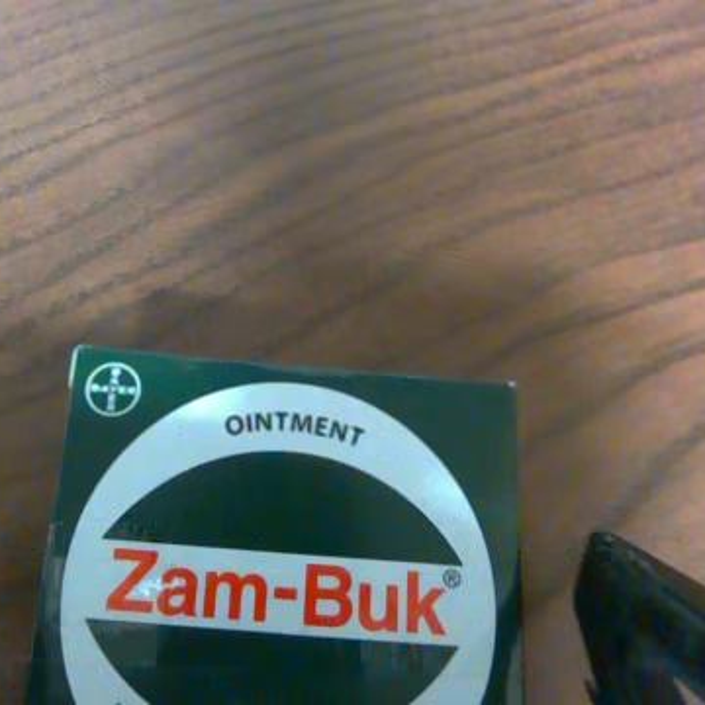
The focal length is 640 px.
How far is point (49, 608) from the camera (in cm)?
8.1
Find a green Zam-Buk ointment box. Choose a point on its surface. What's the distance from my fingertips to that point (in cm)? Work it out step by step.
Where the fingertips would meet: at (274, 583), depth ~ 9.5 cm
Green Zam-Buk ointment box: at (284, 564), depth ~ 8.2 cm
Forward = object depth - fingertip depth = 8.2 - 9.5 = -1.3 cm
Right of the fingertips ~ 0.1 cm
Down from the fingertips ~ -0.7 cm
Total distance = sqrt(forward**2 + right**2 + down**2) = sqrt((-1.3)**2 + 0.1**2 + (-0.7)**2) = 1.5 cm
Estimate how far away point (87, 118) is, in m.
0.129
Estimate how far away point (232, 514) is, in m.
0.084
